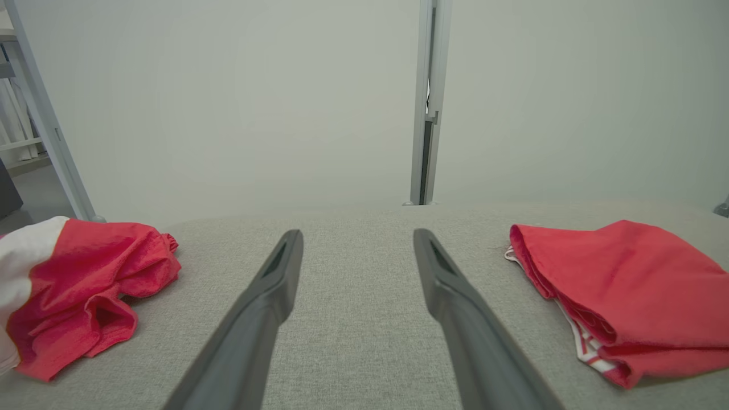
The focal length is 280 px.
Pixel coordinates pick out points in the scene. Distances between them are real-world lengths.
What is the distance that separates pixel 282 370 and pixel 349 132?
2.107ft

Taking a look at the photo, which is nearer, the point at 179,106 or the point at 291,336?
the point at 291,336

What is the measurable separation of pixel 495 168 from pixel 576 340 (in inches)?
26.07

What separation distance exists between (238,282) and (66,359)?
5.94 inches

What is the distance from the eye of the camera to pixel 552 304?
0.26 m

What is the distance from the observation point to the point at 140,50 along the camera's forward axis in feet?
2.10

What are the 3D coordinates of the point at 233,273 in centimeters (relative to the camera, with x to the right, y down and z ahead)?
(-15.3, 6.6, 32.4)

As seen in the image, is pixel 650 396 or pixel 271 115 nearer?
pixel 650 396

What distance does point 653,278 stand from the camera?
26.3cm

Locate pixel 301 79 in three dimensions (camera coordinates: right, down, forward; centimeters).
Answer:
(-15.6, -34.7, 69.1)

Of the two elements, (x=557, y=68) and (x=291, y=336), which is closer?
(x=291, y=336)

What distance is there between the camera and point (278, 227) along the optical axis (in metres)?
0.44

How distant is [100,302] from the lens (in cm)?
23.8

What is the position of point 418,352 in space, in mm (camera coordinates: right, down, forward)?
(45, 112, 226)

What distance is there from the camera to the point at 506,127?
75.4 centimetres

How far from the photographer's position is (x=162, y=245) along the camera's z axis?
29.4 centimetres

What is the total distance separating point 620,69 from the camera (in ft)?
2.28

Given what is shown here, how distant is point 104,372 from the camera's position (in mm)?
215

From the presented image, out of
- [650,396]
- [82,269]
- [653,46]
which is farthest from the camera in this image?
[653,46]

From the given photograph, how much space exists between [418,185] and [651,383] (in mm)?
678

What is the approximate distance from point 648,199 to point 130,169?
50.22 inches

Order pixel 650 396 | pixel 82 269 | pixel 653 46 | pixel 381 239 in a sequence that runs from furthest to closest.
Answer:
pixel 653 46
pixel 381 239
pixel 82 269
pixel 650 396

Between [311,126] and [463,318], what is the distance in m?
0.74
